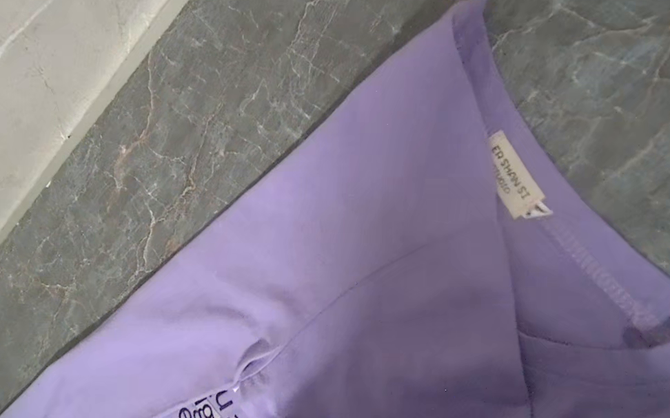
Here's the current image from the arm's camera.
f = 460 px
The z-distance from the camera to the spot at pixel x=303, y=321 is 29.0 cm.
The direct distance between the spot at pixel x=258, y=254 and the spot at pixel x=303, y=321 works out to 5.2 cm.
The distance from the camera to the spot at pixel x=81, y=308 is 38.7 cm.
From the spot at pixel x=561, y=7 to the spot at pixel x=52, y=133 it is 41.2 cm.
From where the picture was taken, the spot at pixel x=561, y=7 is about 24.3 cm away.
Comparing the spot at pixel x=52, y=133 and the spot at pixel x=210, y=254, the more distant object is the spot at pixel x=52, y=133.
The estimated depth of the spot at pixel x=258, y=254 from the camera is 30.7 cm.
